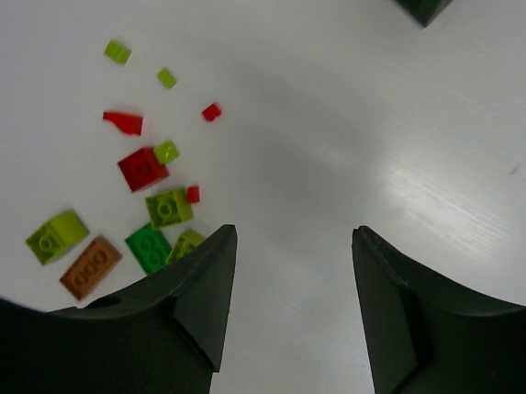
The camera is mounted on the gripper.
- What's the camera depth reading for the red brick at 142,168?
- 32.9 cm
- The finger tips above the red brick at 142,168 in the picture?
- no
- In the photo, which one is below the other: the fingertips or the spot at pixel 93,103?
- the fingertips
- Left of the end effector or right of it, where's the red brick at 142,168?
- left
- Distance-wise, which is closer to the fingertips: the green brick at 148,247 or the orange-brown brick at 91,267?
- the green brick
